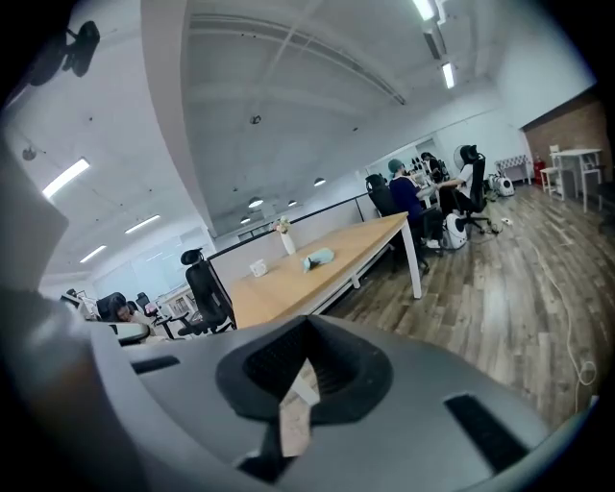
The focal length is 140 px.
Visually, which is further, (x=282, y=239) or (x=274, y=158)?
(x=274, y=158)

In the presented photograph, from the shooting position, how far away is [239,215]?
6400 millimetres

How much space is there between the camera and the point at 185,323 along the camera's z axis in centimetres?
108.0

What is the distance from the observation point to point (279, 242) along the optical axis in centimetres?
121.9

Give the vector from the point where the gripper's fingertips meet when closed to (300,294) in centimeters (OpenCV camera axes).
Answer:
(-1.5, 10.6, 33.5)

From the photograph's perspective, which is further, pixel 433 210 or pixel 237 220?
pixel 237 220

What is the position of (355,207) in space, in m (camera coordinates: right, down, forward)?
(0.617, -0.478, 1.787)

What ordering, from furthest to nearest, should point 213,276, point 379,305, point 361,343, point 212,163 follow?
point 212,163
point 379,305
point 213,276
point 361,343

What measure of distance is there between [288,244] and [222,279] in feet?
1.889

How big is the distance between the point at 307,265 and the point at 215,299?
1.327 meters

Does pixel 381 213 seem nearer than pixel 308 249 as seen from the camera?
No

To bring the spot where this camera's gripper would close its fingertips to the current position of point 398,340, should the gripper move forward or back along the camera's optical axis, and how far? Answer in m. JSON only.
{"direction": "back", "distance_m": 0.050}

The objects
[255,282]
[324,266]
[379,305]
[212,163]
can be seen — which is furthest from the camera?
[212,163]

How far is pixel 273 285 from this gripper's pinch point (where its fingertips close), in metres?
0.552

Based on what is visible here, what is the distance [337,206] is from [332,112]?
3113mm

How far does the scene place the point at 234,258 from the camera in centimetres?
102.2

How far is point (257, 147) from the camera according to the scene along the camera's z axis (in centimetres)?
327.8

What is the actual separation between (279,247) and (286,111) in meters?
3.151

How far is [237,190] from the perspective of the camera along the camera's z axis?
4.890m

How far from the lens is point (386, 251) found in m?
2.164

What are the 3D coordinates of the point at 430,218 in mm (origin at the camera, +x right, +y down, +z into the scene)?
(1318, -272, 1256)

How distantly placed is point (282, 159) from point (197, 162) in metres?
2.529

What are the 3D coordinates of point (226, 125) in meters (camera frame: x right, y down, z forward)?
(-1.622, -2.382, 2.191)

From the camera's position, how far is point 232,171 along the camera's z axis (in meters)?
3.783

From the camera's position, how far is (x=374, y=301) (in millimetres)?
1263

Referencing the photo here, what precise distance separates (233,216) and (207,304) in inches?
231.63

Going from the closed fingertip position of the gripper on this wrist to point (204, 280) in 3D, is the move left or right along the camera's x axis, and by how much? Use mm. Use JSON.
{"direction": "left", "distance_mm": 980}
